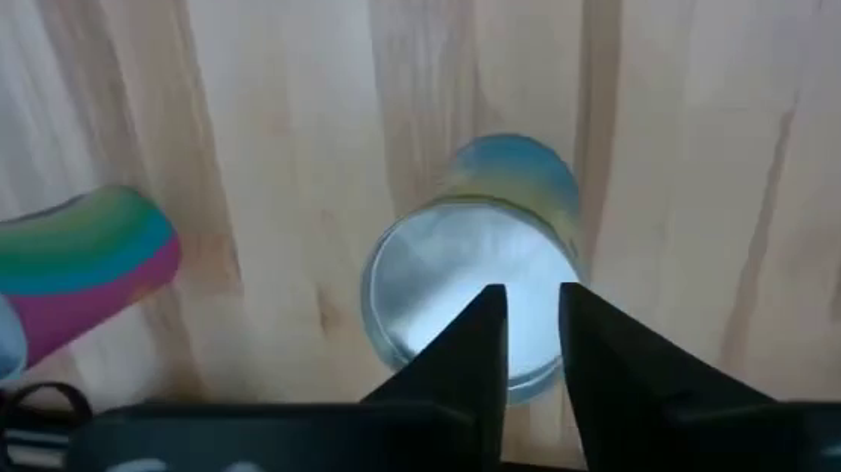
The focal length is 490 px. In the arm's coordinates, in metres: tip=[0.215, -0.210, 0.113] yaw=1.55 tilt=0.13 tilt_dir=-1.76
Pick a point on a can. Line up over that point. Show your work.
Can: pixel (492, 236)
Spot straight below the gripper: (536, 261)
Gap right in the image ~ -0.011 m
Gap up in the image ~ 0.007 m
Image right, in the arm's axes = (cos(yaw), sin(yaw)) = (cos(1.55), sin(1.55)) = (0.021, 1.000)
Image up, in the arm's axes = (-sin(yaw), cos(yaw)) = (-1.000, 0.021)
Move = gap right * image right + gap up * image up = -0.011 * (0.021, 1.000) + 0.007 * (-1.000, 0.021) = (-0.007, -0.011) m
Target = tip + move = (0.215, -0.210) + (-0.007, -0.011) = (0.208, -0.221) m
Length of the move = sqrt((-0.007)**2 + (-0.011)**2) = 0.013 m
Lined up before moving (within 0.02 m)? 0.013 < 0.02, so yes
